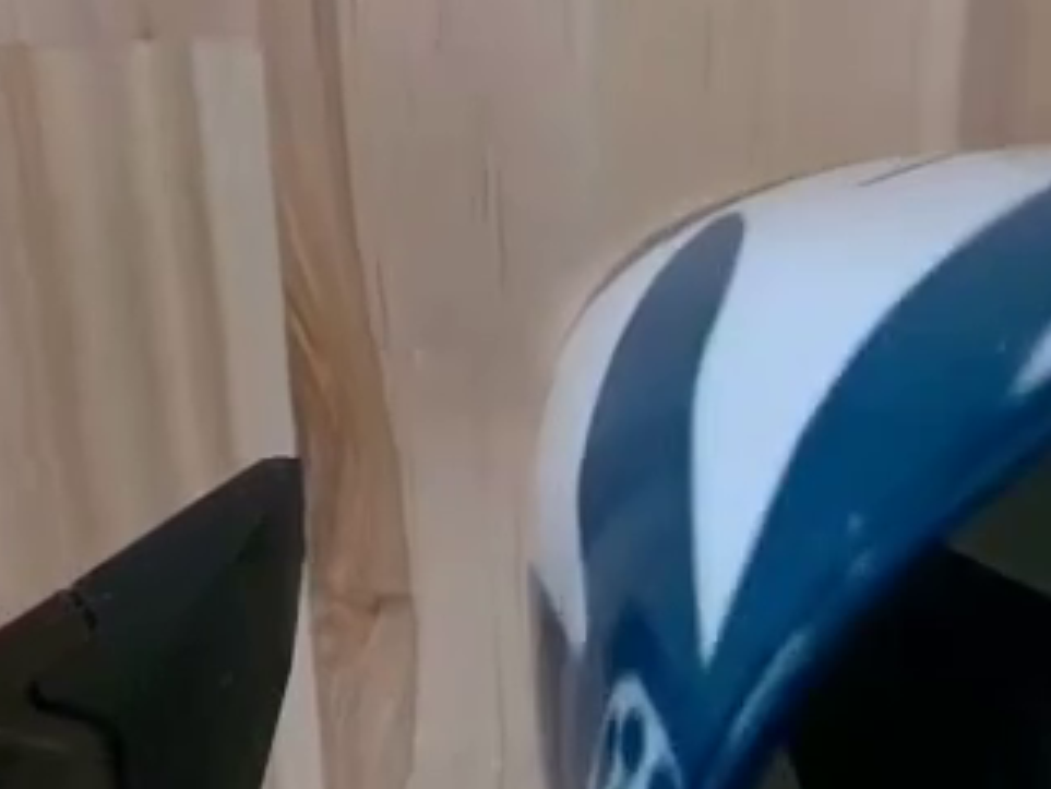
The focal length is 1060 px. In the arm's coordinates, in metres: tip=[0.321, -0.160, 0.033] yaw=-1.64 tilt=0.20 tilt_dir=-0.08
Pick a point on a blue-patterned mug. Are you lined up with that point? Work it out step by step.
Blue-patterned mug: pixel (964, 450)
Going straight down, the gripper lands at: (534, 508)
Gap right in the image ≈ 0.012 m
Gap up in the image ≈ 0.023 m
Image right, in the arm's axes = (cos(yaw), sin(yaw)) = (cos(-1.64), sin(-1.64)) = (-0.069, -0.998)
Image up, in the arm's axes = (-sin(yaw), cos(yaw)) = (0.998, -0.069)
Move = gap right · image right + gap up · image up = 0.012 · (-0.069, -0.998) + 0.023 · (0.998, -0.069) = (0.022, -0.014) m
Goal = tip + move = (0.321, -0.160) + (0.022, -0.014) = (0.343, -0.174) m
Distance to move = √(0.022² + (-0.014)²) = 0.026 m
Lined up (within 0.02 m)? 0.026 ≥ 0.02, so no
